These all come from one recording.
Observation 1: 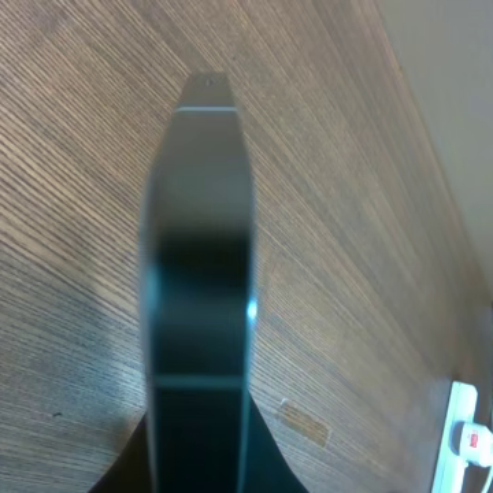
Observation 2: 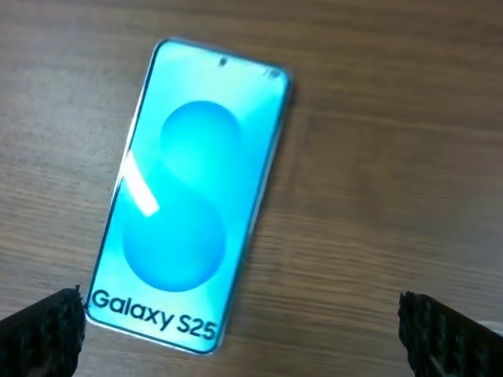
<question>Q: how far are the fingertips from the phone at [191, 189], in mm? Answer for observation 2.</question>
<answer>84 mm.</answer>
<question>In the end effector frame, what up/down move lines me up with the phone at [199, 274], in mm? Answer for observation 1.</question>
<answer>Up: 48 mm.</answer>
